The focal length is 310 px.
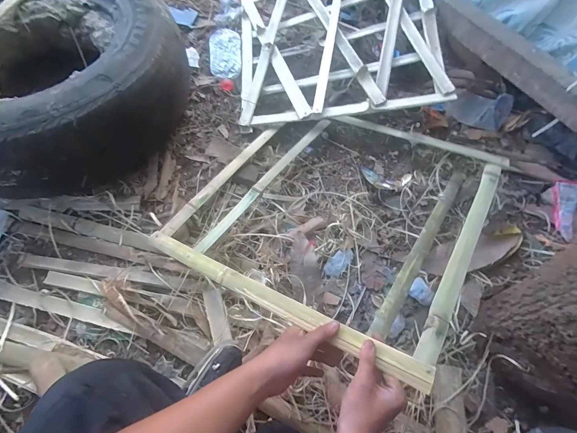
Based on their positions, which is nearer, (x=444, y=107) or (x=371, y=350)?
(x=371, y=350)

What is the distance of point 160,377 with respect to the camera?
41.4 centimetres

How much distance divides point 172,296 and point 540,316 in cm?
57.4

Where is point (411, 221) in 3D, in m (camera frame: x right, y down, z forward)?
(0.271, 0.012, 0.676)

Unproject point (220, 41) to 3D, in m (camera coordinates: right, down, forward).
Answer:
(-0.198, -0.508, 0.888)

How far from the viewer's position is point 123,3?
2.171 feet

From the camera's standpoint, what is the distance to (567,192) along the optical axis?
661mm

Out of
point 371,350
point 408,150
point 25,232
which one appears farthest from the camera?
point 408,150

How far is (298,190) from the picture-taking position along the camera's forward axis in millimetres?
697

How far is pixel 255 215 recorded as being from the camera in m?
0.668

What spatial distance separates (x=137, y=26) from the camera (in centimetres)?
61.6

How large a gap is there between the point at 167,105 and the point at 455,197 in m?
0.655

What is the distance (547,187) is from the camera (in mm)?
691

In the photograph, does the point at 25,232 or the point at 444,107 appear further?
the point at 444,107

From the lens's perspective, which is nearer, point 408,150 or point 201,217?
point 201,217

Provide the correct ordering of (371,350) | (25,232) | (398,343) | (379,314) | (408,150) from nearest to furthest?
1. (371,350)
2. (379,314)
3. (398,343)
4. (25,232)
5. (408,150)

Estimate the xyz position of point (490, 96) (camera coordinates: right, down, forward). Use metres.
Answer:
(0.538, -0.321, 0.817)

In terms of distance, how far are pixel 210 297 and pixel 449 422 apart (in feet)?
1.404

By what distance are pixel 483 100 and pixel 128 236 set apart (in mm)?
935

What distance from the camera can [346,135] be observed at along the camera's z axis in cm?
79.9

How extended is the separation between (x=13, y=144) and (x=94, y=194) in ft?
0.535

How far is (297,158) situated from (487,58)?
48.4cm

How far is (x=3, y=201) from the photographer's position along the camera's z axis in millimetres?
634
